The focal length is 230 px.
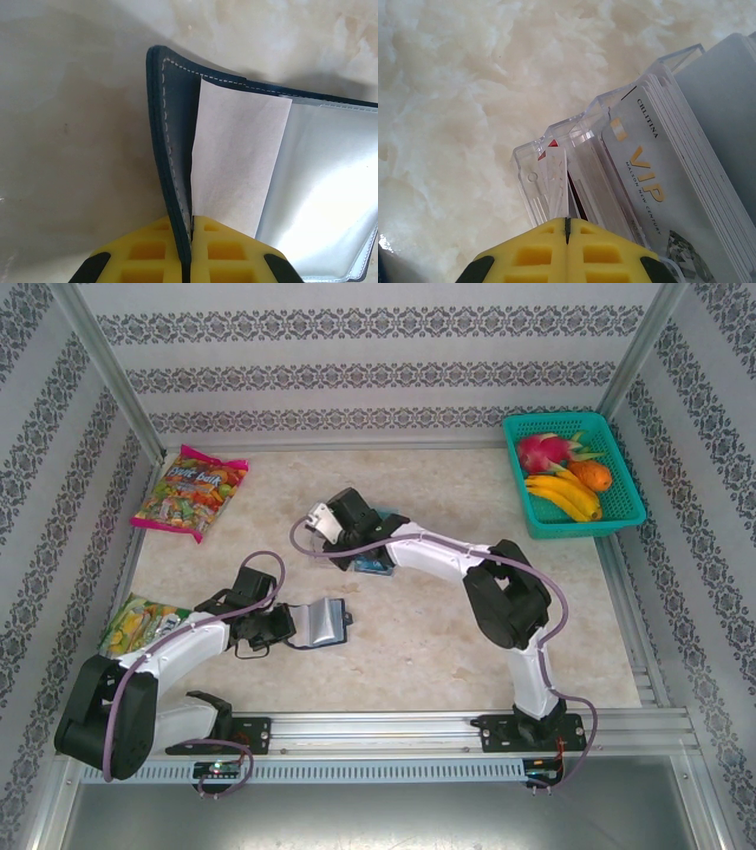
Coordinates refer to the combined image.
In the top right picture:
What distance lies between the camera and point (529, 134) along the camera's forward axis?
185mm

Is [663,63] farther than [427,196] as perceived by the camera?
No

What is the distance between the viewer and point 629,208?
12.7cm

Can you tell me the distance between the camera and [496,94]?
0.190m

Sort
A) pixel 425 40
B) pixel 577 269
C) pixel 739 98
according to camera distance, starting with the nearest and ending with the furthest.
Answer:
pixel 577 269 < pixel 739 98 < pixel 425 40

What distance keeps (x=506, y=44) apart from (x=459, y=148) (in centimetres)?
9.8

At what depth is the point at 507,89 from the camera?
0.629 ft

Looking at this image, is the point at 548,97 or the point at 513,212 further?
the point at 548,97

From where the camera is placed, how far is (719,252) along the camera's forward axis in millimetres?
85

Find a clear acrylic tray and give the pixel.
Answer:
(525, 171)

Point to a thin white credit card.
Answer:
(558, 174)

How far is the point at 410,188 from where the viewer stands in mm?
164

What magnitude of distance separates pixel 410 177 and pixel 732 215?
0.192m

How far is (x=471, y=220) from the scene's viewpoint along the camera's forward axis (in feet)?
0.540

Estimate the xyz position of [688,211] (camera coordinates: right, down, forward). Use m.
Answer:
(0.049, 0.027, 0.092)

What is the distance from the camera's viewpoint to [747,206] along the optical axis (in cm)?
9.3

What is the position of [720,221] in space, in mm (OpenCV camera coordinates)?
(56, 29, 85)

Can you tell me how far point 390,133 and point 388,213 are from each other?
0.058 meters

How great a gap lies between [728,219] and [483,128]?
16.3 centimetres
